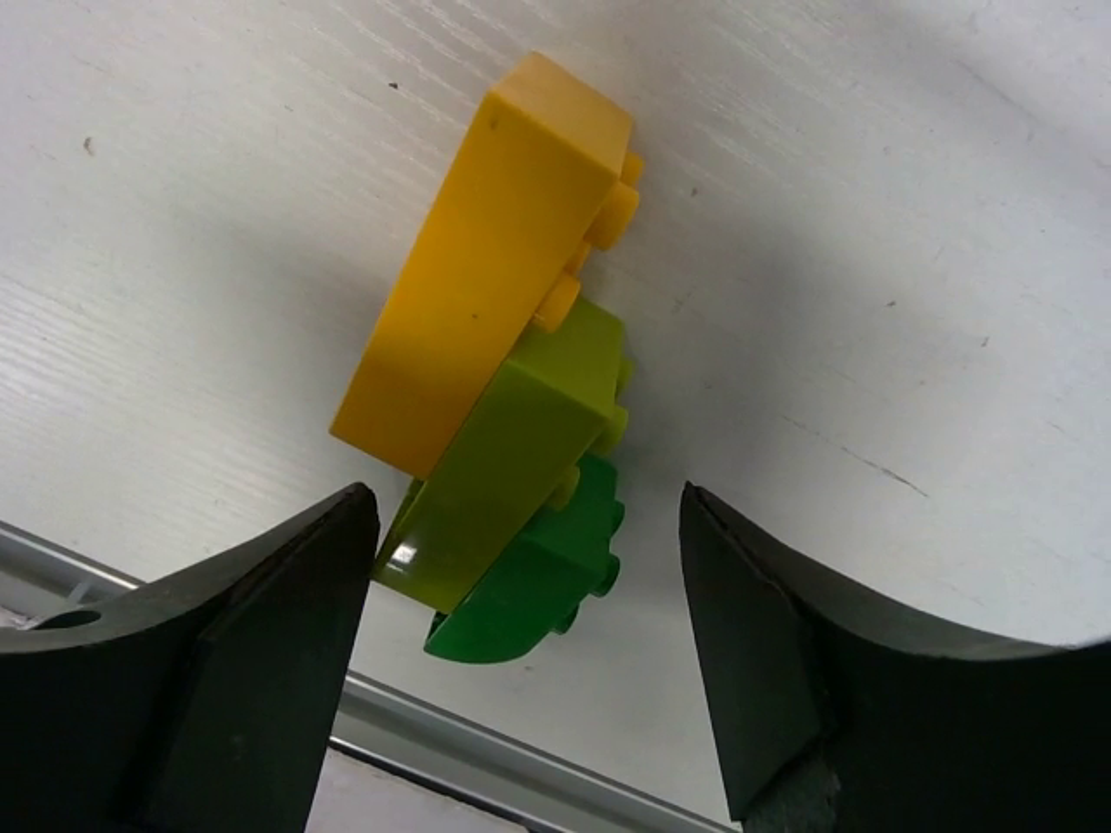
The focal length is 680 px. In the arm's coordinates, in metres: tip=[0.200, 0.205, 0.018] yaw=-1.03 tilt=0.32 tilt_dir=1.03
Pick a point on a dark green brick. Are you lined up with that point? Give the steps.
Dark green brick: pixel (540, 599)
Going straight down, the gripper lands at: (527, 502)
Offset right in the image ≈ 0.007 m
Offset up in the image ≈ -0.004 m
Image right, in the arm's axes = (cos(yaw), sin(yaw)) = (cos(-1.03), sin(-1.03)) = (0.515, -0.857)
Image up, in the arm's axes = (-sin(yaw), cos(yaw)) = (0.857, 0.515)
Move = offset right * image right + offset up * image up = 0.007 * (0.515, -0.857) + (-0.004) * (0.857, 0.515) = (0.000, -0.008) m
Goal = tip + move = (0.200, 0.205) + (0.000, -0.008) = (0.200, 0.197) m
Distance to move = sqrt(0.000^2 + (-0.008)^2) = 0.008 m
Lined up (within 0.02 m)? 0.008 < 0.02, so yes
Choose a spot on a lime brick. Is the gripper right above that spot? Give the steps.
Lime brick: pixel (523, 443)
Going straight down, the gripper lands at: (527, 502)
Offset right in the image ≈ 0.004 m
Offset up in the image ≈ 0.034 m
Image right, in the arm's axes = (cos(yaw), sin(yaw)) = (cos(-1.03), sin(-1.03)) = (0.515, -0.857)
Image up, in the arm's axes = (-sin(yaw), cos(yaw)) = (0.857, 0.515)
Move = offset right * image right + offset up * image up = 0.004 * (0.515, -0.857) + 0.034 * (0.857, 0.515) = (0.031, 0.014) m
Goal = tip + move = (0.200, 0.205) + (0.031, 0.014) = (0.231, 0.219) m
Distance to move = sqrt(0.031^2 + 0.014^2) = 0.034 m
Lined up (within 0.02 m)? 0.034 >= 0.02, so no
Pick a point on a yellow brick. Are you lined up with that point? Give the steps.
Yellow brick: pixel (488, 261)
Going straight down, the gripper lands at: (527, 502)
Offset right in the image ≈ 0.000 m
Offset up in the image ≈ 0.064 m
Image right, in the arm's axes = (cos(yaw), sin(yaw)) = (cos(-1.03), sin(-1.03)) = (0.515, -0.857)
Image up, in the arm's axes = (-sin(yaw), cos(yaw)) = (0.857, 0.515)
Move = offset right * image right + offset up * image up = 0.000 * (0.515, -0.857) + 0.064 * (0.857, 0.515) = (0.055, 0.033) m
Goal = tip + move = (0.200, 0.205) + (0.055, 0.033) = (0.255, 0.238) m
Distance to move = sqrt(0.055^2 + 0.033^2) = 0.064 m
Lined up (within 0.02 m)? 0.064 >= 0.02, so no
